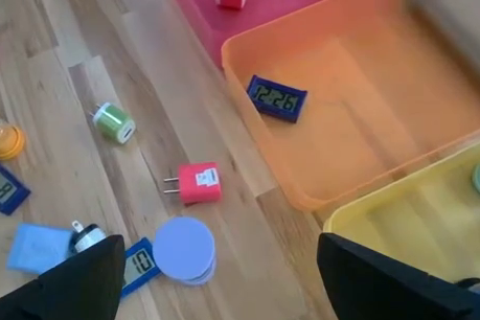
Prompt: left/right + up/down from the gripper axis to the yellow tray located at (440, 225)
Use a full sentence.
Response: To center the yellow tray located at (440, 225) on the tool axis, the gripper moves 225mm right and 91mm down.

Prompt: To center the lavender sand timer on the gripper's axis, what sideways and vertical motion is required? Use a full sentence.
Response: Getting the TCP in line with the lavender sand timer takes 18mm left and 67mm down.

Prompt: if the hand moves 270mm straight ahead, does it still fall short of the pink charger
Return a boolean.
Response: False

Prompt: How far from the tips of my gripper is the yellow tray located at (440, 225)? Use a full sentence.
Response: From the end effector fingertips to the yellow tray it is 310mm.

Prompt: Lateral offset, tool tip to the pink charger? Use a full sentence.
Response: Relative to the jaws, the side-to-side position of the pink charger is 6mm left.

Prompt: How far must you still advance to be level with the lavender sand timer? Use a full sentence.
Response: The approach-axis offset between the TCP and the lavender sand timer is 110mm.

